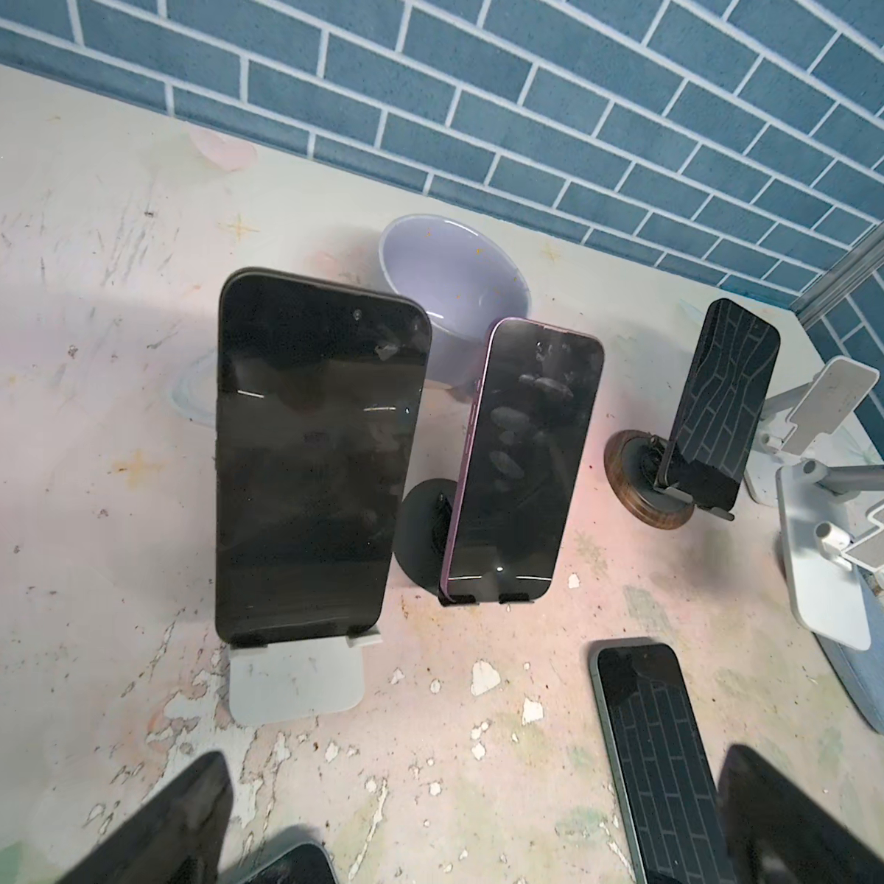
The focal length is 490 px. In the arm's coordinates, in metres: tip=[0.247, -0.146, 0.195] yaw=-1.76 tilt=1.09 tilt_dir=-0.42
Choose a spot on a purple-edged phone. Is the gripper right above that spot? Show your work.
Purple-edged phone: at (522, 466)
Where the gripper would land: (307, 810)
Offset right in the picture ≈ 0.074 m
Offset up in the picture ≈ 0.146 m
Picture right, in the arm's axes = (cos(yaw), sin(yaw)) = (cos(-1.76), sin(-1.76)) = (-0.188, -0.982)
Picture up, in the arm's axes = (-sin(yaw), cos(yaw)) = (0.982, -0.188)
Move = offset right × picture right + offset up × picture up = 0.074 × (-0.188, -0.982) + 0.146 × (0.982, -0.188) = (0.129, -0.100) m
New position = tip + move = (0.247, -0.146) + (0.129, -0.100) = (0.376, -0.246) m
Distance to move = √(0.129² + (-0.100)²) = 0.163 m
Lined up (within 0.02 m)? 0.163 ≥ 0.02, so no
